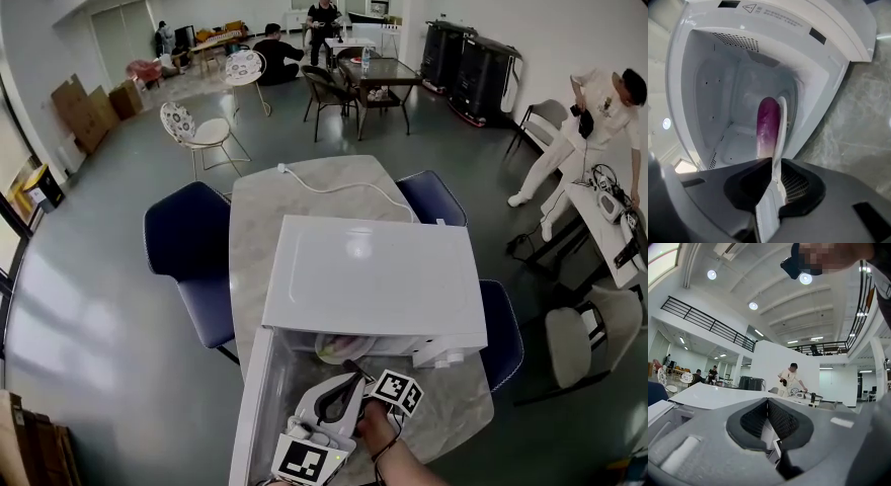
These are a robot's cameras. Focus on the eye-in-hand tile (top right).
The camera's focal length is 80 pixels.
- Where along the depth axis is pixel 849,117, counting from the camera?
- 0.077 m
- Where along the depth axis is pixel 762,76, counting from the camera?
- 0.265 m
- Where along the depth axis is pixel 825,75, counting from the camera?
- 0.074 m
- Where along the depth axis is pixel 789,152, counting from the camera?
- 0.147 m
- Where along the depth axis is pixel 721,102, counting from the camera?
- 0.253 m
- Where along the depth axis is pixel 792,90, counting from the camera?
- 0.160 m
